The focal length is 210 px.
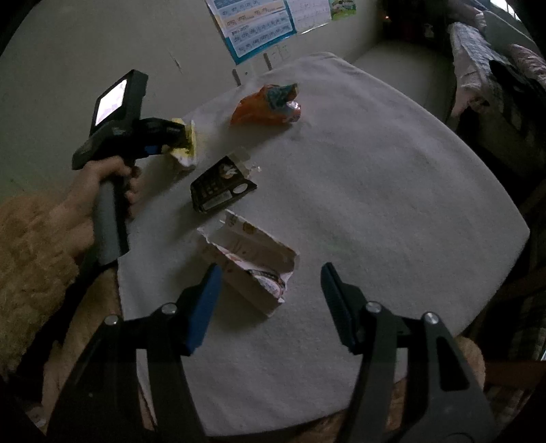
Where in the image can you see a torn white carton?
(252,258)

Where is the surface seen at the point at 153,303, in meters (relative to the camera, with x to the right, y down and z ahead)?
(-0.143, 0.108, 0.210)

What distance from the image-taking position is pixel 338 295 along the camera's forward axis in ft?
0.305

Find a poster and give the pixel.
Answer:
(252, 27)

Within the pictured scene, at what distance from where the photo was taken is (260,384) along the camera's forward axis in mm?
143

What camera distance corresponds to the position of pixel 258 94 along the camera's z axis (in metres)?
0.271

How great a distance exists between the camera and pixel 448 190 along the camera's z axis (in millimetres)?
172

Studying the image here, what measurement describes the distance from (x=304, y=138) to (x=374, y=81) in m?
0.201

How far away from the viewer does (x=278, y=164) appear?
0.832ft

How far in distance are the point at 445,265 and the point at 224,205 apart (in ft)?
0.823

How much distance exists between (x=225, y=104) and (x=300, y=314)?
0.385 m

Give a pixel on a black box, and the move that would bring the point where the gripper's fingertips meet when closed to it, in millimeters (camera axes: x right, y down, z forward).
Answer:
[220,189], offset (-58, -65, 100)

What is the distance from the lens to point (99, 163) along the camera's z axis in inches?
5.71

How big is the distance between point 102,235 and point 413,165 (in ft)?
1.106

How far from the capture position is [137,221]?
28.6 cm

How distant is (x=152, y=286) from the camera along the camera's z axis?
222mm

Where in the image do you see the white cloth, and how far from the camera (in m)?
(392, 204), 0.189 m

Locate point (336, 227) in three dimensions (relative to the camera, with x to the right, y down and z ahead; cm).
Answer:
(6.3, 1.3, 19.6)

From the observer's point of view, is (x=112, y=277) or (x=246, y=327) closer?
(x=246, y=327)

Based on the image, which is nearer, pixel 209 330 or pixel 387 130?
pixel 209 330

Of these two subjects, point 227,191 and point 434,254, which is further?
point 227,191
